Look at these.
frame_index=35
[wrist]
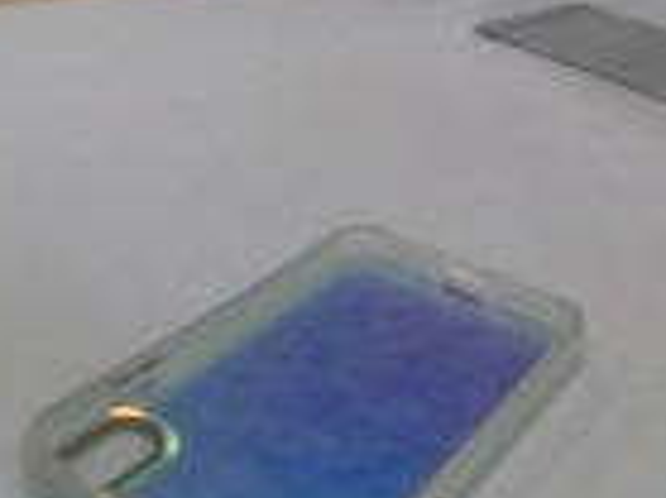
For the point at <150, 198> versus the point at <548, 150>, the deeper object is the point at <548, 150>.
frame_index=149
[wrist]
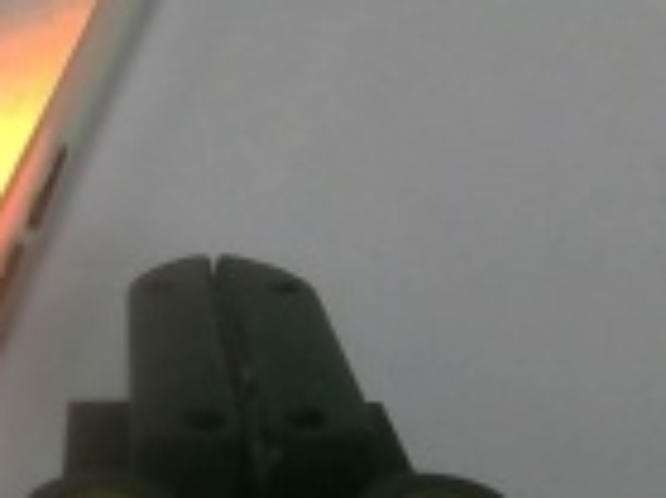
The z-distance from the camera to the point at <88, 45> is 13.2 centimeters.
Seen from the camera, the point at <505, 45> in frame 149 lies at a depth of 15.2 centimeters.
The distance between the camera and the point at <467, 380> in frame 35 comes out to 27.5 centimeters.
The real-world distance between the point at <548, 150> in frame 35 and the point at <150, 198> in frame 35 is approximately 16.1 centimeters.
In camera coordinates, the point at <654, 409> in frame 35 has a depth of 28.2 centimeters.
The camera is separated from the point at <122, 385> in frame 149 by 11.8 centimeters.
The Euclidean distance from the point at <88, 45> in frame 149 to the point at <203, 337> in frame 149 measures 6.0 centimeters.
